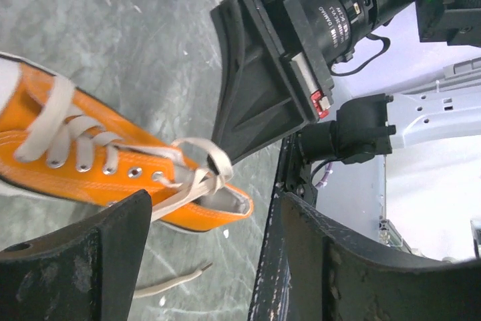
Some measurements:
How much further along its pointing direction must the tool tip go to reach the level of the orange shoe at (39,143)? Round it. Around 3cm
Horizontal alignment with the orange shoe at (39,143) requires moving which way, left or right? Left
